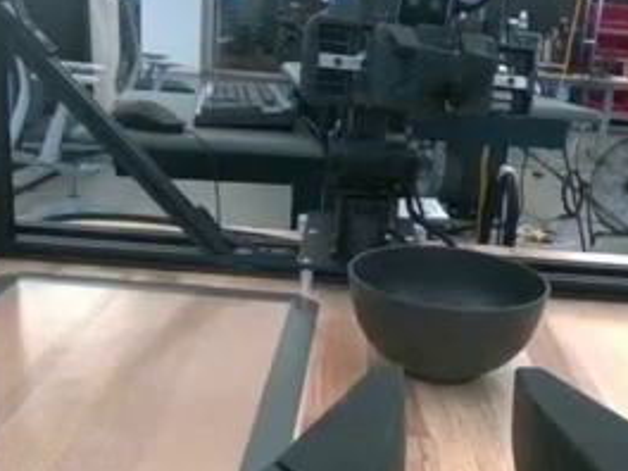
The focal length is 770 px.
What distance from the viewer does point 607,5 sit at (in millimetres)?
4806

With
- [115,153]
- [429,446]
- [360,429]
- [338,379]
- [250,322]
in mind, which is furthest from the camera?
[115,153]

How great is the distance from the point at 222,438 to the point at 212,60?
4774 millimetres

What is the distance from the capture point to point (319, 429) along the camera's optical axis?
0.264ft

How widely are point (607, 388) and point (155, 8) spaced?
16.020ft

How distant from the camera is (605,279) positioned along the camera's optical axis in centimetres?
76.8

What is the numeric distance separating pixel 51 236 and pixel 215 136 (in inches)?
14.49

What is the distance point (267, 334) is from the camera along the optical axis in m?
0.63

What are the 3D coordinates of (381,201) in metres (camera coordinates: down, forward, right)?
(-0.033, 0.747, 0.067)

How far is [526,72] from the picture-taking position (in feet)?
2.08

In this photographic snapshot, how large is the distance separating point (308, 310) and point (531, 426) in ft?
1.96

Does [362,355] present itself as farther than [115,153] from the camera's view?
No

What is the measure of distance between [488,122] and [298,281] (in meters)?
0.55

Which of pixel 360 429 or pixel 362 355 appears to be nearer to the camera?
pixel 360 429

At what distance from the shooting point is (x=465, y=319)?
0.51 meters

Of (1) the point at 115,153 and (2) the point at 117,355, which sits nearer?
(2) the point at 117,355

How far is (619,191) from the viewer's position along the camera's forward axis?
377.7cm

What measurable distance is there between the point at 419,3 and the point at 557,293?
0.33 metres

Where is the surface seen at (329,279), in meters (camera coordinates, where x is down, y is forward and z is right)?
(0.043, 0.753, 0.017)

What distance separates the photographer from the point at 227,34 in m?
5.06

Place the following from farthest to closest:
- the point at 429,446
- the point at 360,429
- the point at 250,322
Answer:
the point at 250,322, the point at 429,446, the point at 360,429

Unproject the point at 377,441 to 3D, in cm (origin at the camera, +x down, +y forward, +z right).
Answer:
(2.1, 7.8, 0.7)

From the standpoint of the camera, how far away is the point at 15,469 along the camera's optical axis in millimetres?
436
